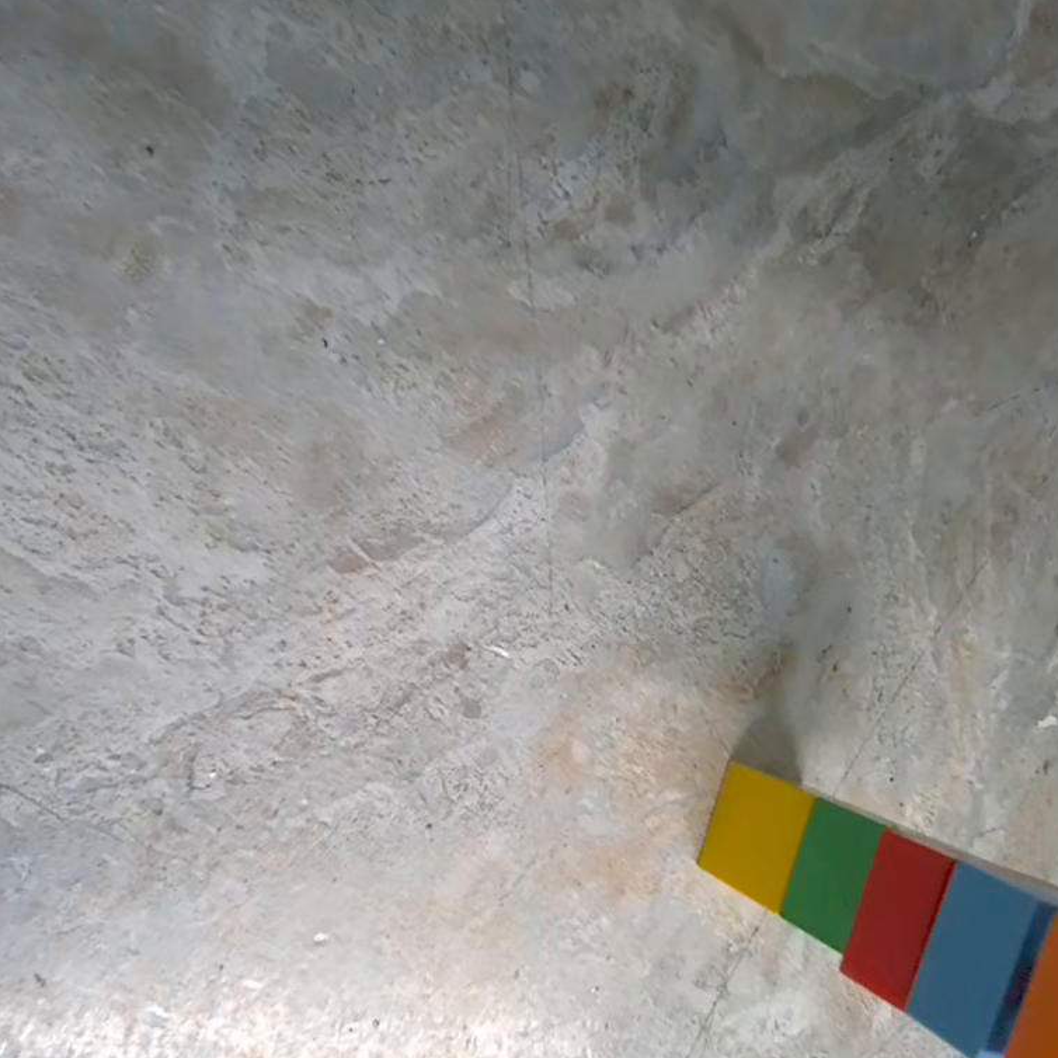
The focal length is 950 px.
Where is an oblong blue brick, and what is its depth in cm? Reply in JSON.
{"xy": [991, 923], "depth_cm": 18.5}
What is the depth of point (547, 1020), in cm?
26.5
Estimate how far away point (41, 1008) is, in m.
0.200
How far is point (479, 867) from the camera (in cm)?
24.8
